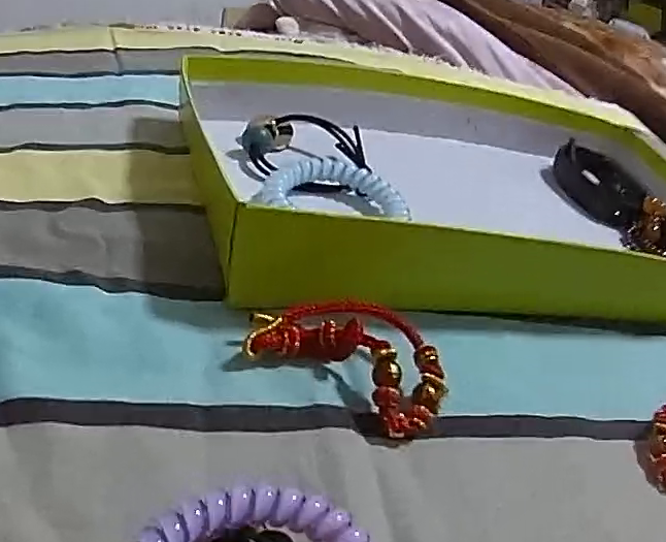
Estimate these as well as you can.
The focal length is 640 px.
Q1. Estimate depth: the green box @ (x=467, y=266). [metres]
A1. It's roughly 0.20 metres from the lens.

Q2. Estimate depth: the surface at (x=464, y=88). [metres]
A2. It's roughly 0.33 metres from the lens.

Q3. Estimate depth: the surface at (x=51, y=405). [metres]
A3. It's roughly 0.14 metres from the lens.

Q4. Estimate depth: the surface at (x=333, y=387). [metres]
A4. It's roughly 0.17 metres from the lens.

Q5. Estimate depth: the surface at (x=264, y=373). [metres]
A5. It's roughly 0.17 metres from the lens.

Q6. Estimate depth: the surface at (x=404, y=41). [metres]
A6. It's roughly 0.67 metres from the lens.

